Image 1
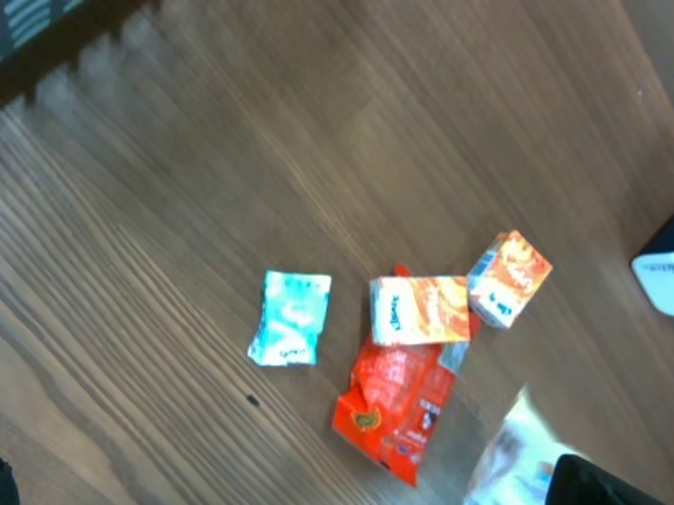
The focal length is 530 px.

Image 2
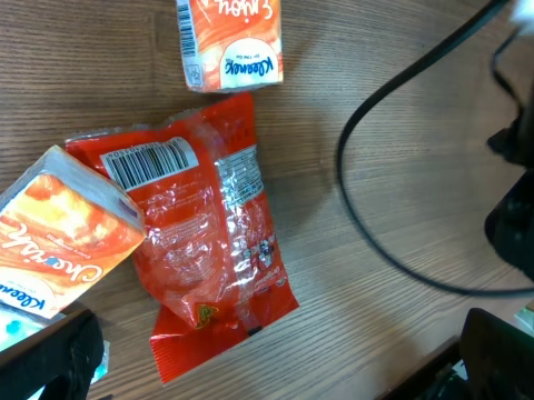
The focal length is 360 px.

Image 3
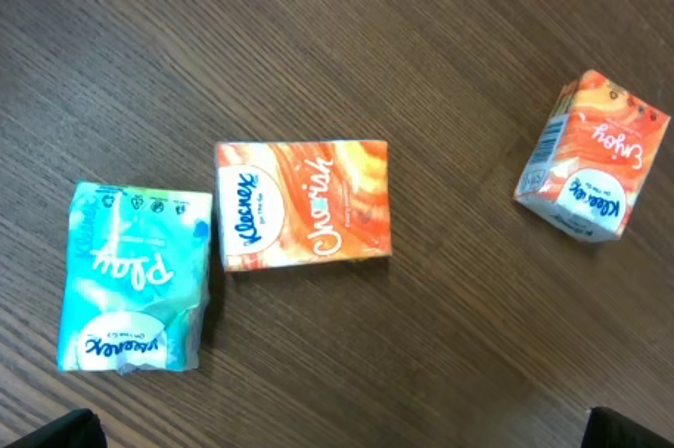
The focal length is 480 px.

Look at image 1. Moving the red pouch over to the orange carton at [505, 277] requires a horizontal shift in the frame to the right.
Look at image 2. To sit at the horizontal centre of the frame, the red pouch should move right.
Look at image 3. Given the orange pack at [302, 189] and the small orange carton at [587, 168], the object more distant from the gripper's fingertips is the small orange carton.
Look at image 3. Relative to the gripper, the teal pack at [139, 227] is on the left.
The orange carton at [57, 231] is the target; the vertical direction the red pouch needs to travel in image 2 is down.
